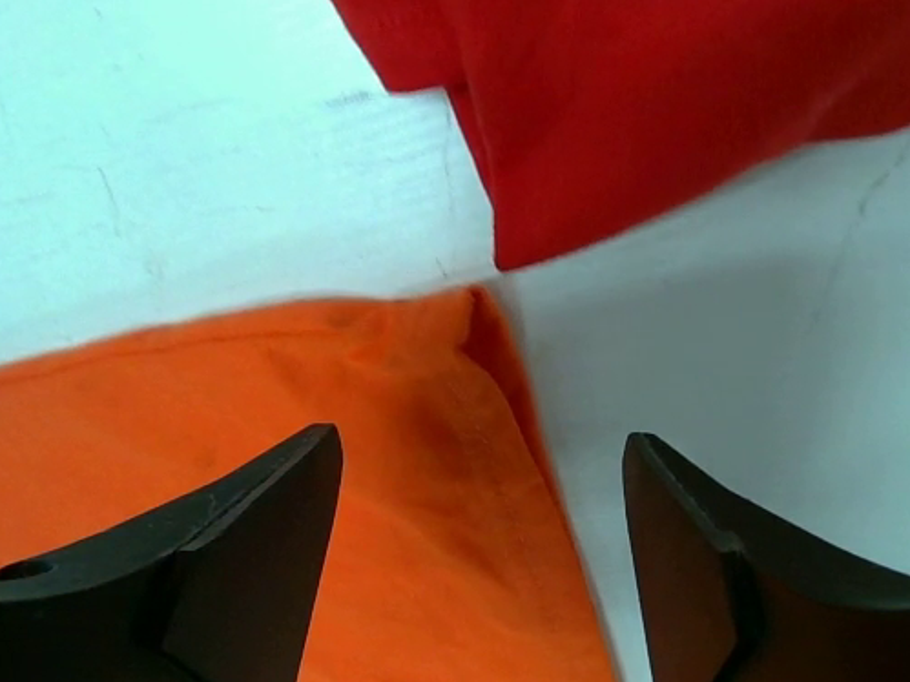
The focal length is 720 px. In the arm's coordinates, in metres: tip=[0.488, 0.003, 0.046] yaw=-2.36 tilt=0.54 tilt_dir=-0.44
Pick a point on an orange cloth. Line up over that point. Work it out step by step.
Orange cloth: pixel (458, 679)
Going straight down, the gripper lands at: (508, 394)
Error right in the picture ≈ -0.017 m
Error up in the picture ≈ -0.102 m
Picture right, in the arm's axes = (cos(yaw), sin(yaw)) = (cos(-2.36), sin(-2.36)) = (-0.710, -0.704)
Picture up, in the arm's axes = (-sin(yaw), cos(yaw)) = (0.704, -0.710)
Move = error right · picture right + error up · picture up = -0.017 · (-0.710, -0.704) + (-0.102) · (0.704, -0.710) = (-0.060, 0.084) m
Target = tip + move = (0.488, 0.003) + (-0.060, 0.084) = (0.428, 0.087) m
Length of the move = √((-0.060)² + 0.084²) = 0.103 m
Lined up before the move (within 0.02 m)? 0.103 ≥ 0.02, so no
